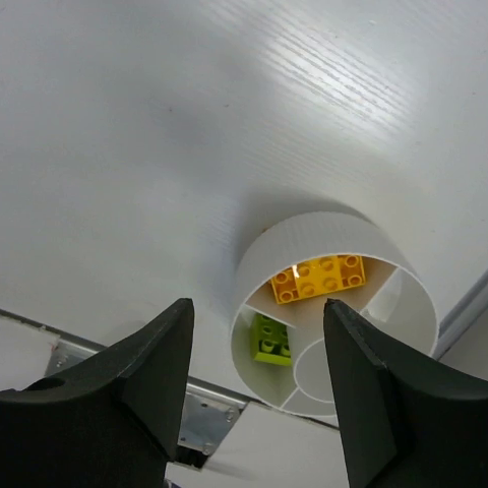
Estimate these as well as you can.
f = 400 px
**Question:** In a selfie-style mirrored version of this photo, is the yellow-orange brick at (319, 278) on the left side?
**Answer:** Yes

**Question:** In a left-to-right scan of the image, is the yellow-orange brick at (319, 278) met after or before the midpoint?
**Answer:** After

